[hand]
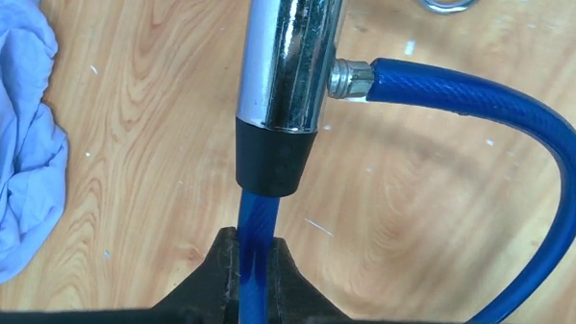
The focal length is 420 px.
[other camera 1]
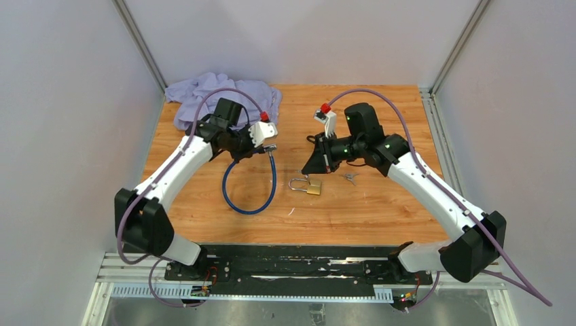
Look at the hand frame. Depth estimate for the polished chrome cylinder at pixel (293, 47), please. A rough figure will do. 10 centimetres
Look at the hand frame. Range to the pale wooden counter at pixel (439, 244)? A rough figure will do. 29 centimetres
